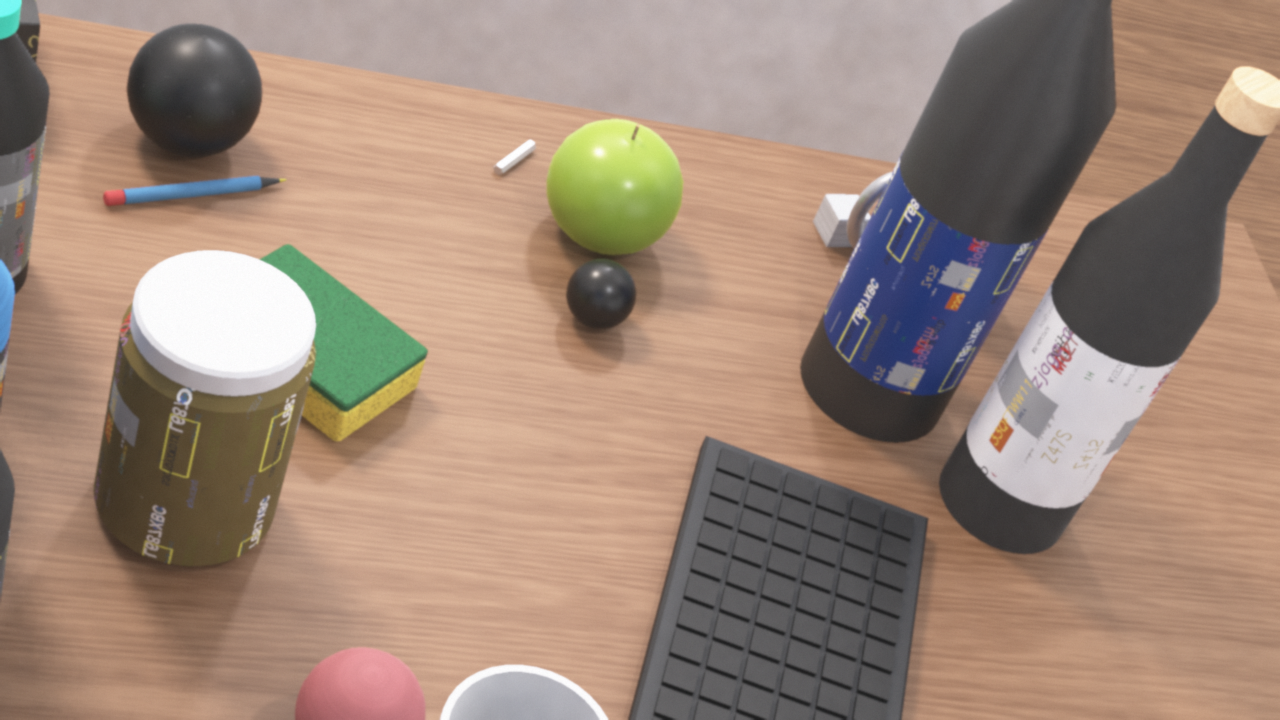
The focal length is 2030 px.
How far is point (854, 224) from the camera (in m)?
1.218
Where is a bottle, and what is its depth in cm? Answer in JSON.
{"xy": [1106, 336], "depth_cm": 101.7}
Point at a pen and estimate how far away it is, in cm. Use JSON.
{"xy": [187, 190], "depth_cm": 112.4}
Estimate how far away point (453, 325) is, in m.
1.120
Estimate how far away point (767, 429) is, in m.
1.136
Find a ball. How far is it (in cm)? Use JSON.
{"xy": [194, 90], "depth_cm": 110.2}
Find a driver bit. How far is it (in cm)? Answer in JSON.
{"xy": [514, 157], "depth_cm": 123.2}
